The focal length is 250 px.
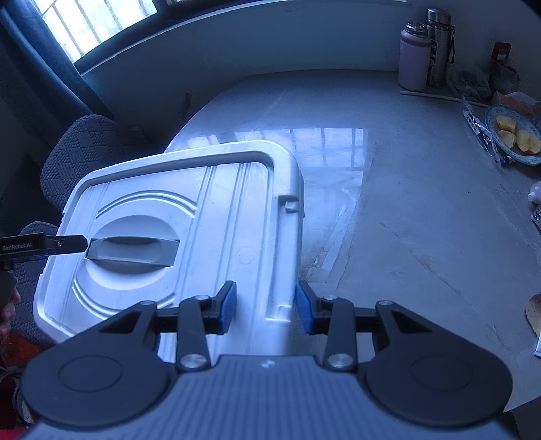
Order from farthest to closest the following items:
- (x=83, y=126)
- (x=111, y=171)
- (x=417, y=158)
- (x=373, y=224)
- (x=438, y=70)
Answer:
(x=83, y=126) > (x=438, y=70) > (x=417, y=158) > (x=373, y=224) > (x=111, y=171)

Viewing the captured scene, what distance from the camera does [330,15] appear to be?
475 mm

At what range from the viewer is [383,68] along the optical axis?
0.578 metres

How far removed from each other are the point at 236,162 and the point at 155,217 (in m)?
0.086

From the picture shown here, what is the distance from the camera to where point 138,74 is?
0.692 meters

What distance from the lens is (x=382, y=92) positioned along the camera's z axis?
0.531 m

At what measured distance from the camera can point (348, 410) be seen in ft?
0.129

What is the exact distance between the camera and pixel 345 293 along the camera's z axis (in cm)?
32.4

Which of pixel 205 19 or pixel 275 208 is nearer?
pixel 275 208

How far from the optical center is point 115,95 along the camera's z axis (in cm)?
76.3

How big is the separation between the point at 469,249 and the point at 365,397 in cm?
39.2

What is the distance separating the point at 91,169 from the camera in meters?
0.683

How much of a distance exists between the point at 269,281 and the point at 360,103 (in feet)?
1.776

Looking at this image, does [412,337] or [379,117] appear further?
[379,117]

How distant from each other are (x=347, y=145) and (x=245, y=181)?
33.4 cm

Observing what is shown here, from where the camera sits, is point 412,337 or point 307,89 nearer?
point 412,337

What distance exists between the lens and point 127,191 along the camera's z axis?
0.231 metres

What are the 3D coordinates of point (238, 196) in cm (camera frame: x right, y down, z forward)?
(-2.5, -2.5, 19.6)

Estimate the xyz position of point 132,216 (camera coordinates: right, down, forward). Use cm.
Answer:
(-13.1, -1.1, 21.4)

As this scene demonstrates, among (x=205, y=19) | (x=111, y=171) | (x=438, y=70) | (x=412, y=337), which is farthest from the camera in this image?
(x=205, y=19)

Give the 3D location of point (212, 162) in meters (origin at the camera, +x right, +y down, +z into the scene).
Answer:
(-0.053, -0.059, 0.218)

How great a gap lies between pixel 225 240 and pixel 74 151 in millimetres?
809

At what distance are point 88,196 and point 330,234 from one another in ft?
1.124
